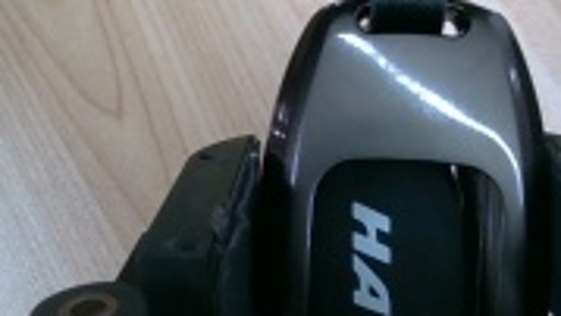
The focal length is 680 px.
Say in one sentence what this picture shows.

A glossy dark object, which looks like a key fob with the letters "HA" visible, is seen close up between black gripper parts over a light wood-grain surface.

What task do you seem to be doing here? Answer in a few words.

Probably grasping a key fob.

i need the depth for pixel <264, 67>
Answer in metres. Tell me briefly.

0.186 metres, roughly.

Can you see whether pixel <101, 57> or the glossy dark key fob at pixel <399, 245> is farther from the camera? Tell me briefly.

The farther one is pixel <101, 57>.

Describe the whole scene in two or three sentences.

A shiny, dark metallic object with a rounded outline fills much of the right side, with a black inner panel carrying pale letters that begin "HA" and a dark strap at its top. Black gripper parts are beside it, most clearly on the left. The surface behind is pale wood grain, and the picture is somewhat blurry.

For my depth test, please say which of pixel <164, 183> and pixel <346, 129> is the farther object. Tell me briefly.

My answer is pixel <164, 183>.

